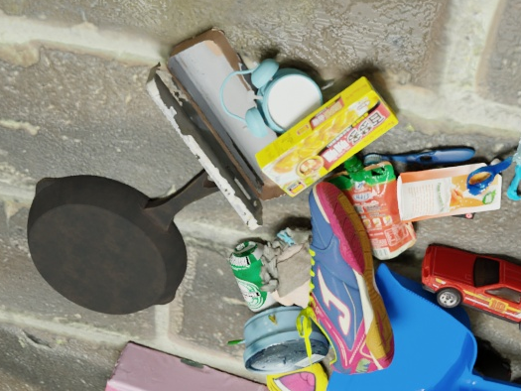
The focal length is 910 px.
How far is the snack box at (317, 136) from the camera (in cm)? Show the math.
Edges: (268, 179), (381, 98)
Real size across the line of sight ≈ 15.5 cm
Size in the image = √((381 − 268)² + (179 − 98)²) = 139 px
Distance = focal length × real size / size in the image = 910 × 15.5 / 139 = 101.5 cm
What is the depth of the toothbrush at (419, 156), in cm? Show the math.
Edges: (363, 159), (474, 154)
Real size across the line of sight ≈ 13.0 cm
Size in the image = √((474 − 363)² + (159 − 154)²) = 111 px
Distance = focal length × real size / size in the image = 910 × 13.0 / 111 = 106.6 cm
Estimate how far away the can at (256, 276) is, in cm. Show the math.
Edges: (244, 239), (271, 306)
Real size across the line of sight ≈ 9.6 cm
Size in the image = √((271 − 244)² + (306 − 239)²) = 72 px
Distance = focal length × real size / size in the image = 910 × 9.6 / 72 = 121.3 cm
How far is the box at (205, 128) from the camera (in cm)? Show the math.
Edges: (172, 47), (280, 195)
Real size across the line of sight ≈ 21.3 cm
Size in the image = √((280 − 172)² + (195 − 47)²) = 183 px
Distance = focal length × real size / size in the image = 910 × 21.3 / 183 = 105.9 cm
